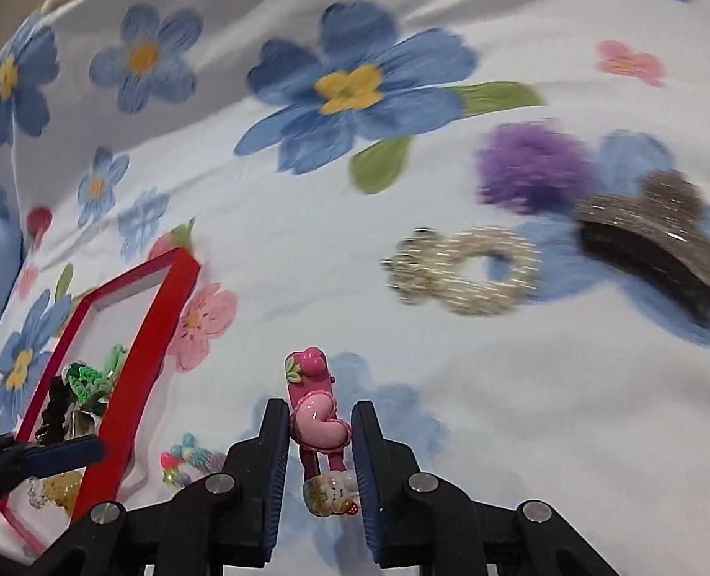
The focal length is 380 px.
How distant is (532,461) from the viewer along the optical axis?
130mm

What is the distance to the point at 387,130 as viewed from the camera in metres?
0.32

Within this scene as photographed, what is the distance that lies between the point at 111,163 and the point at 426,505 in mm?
633

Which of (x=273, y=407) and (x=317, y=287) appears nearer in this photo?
(x=273, y=407)

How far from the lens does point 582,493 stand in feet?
0.37

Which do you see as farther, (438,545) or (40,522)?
(40,522)

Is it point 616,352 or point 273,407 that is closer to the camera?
point 273,407

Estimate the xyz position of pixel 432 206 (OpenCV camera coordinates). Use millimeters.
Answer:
(52, -54, 247)

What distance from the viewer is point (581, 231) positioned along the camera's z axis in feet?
0.57

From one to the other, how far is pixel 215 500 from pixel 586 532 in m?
0.13

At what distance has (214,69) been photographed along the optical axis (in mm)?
414

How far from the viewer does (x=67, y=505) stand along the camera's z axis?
18.9 centimetres

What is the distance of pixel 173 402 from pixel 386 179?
0.733 feet

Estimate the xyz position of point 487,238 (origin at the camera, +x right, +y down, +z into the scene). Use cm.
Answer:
(7.5, -2.8, 20.5)

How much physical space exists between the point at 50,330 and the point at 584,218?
599mm

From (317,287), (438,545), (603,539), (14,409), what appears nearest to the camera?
(438,545)

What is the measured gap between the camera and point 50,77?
1.247 feet

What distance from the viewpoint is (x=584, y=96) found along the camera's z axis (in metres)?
0.26

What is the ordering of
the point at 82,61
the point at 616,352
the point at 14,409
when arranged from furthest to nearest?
the point at 82,61
the point at 14,409
the point at 616,352

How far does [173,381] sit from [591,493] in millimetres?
262

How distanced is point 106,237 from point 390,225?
445 mm

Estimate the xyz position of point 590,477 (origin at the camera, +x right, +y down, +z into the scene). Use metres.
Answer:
(0.094, 0.071, 0.115)

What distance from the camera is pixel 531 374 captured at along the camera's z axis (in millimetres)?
152
